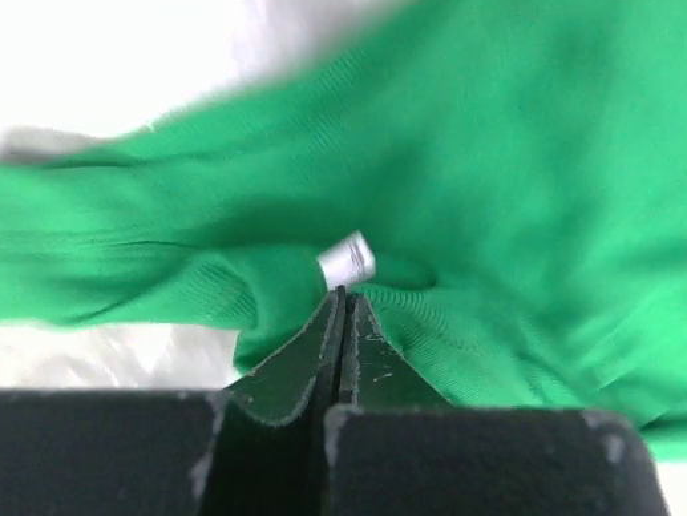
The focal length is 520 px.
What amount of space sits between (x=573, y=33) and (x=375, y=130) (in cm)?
6.9

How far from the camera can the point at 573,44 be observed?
158 millimetres

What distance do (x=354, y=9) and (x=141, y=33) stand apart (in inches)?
2.35

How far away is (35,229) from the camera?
0.548 feet

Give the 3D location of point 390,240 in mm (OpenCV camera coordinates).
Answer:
(17, -7, 192)

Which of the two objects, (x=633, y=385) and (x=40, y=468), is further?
(x=633, y=385)

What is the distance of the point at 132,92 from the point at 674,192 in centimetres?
19.2

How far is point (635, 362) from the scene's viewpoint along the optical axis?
0.237 meters

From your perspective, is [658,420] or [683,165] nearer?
[683,165]

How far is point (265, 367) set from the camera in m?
0.092

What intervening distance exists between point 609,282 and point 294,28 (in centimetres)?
15.5

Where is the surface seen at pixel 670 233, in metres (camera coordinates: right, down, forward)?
(0.130, -0.010, 0.199)

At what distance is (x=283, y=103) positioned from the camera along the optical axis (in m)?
0.159

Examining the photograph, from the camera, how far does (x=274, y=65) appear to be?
0.503ft

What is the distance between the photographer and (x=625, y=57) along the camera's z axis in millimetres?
161

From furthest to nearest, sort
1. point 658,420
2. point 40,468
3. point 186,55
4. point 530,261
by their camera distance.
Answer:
point 658,420 > point 530,261 > point 186,55 > point 40,468

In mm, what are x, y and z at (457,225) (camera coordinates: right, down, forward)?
(43, -12, 192)

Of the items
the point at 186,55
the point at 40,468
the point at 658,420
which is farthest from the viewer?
the point at 658,420

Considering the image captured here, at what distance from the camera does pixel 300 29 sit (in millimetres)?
149

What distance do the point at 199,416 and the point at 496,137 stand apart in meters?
0.162

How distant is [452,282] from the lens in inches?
7.93

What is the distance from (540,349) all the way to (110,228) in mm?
175

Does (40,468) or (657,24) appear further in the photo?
(657,24)
